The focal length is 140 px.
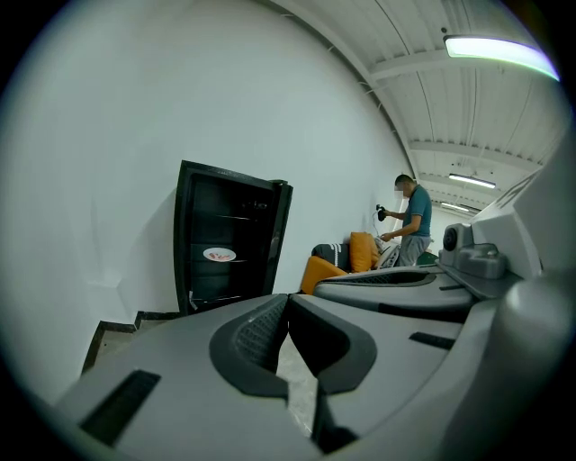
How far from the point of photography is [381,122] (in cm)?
150.8

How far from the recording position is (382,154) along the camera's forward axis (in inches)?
65.60

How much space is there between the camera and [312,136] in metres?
0.969

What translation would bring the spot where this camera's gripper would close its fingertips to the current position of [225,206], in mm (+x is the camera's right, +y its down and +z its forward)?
(-369, -186, 620)

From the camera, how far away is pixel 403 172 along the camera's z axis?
240.0 centimetres

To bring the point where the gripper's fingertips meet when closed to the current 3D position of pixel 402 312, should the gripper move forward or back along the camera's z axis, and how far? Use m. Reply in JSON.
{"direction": "back", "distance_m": 0.061}

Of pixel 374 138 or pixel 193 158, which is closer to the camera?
pixel 193 158

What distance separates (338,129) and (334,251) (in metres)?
1.241

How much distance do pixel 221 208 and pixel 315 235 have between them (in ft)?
2.788

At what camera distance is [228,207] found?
741 mm

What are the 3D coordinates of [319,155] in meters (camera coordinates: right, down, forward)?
(0.266, -0.634, 1.056)

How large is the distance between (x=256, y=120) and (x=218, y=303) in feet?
4.037

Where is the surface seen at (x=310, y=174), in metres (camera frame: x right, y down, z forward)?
(0.182, -0.454, 1.055)

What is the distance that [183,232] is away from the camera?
397mm

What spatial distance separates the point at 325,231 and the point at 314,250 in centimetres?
21.9

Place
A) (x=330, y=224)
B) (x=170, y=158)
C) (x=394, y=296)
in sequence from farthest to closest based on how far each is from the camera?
(x=330, y=224)
(x=170, y=158)
(x=394, y=296)

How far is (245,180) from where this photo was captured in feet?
1.561

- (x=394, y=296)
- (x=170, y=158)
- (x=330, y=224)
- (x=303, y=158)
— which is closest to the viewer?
(x=394, y=296)

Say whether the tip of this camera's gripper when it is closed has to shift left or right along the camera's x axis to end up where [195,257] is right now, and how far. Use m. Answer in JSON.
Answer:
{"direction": "left", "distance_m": 0.553}

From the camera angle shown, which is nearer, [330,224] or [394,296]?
[394,296]

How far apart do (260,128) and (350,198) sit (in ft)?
3.808

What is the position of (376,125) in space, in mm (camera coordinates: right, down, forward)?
(1256, -1491, 1455)

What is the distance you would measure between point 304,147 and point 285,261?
37.30 inches

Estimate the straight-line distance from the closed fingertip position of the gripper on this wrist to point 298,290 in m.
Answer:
1.377

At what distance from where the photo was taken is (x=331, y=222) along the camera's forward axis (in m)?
1.352

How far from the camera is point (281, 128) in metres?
0.817

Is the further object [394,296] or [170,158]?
[170,158]
